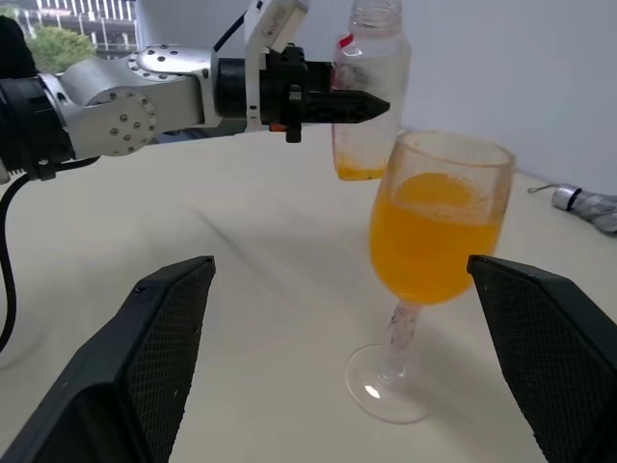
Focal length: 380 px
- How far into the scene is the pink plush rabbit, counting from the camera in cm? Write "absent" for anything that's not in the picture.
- absent
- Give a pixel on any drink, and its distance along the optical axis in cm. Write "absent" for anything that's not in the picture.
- x=434, y=240, 19.4 centimeters
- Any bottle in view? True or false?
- true
